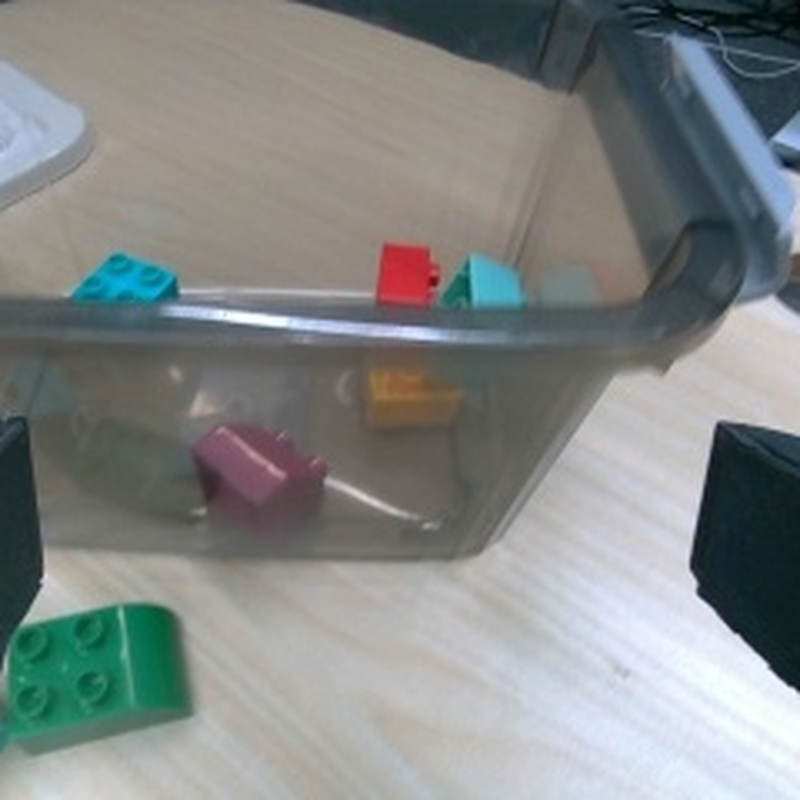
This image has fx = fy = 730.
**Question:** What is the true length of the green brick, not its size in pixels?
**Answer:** ~4.9 cm

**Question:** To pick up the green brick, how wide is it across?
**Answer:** ~3.4 cm

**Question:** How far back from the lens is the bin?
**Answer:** ~14.2 cm

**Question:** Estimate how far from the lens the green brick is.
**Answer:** ~20.2 cm

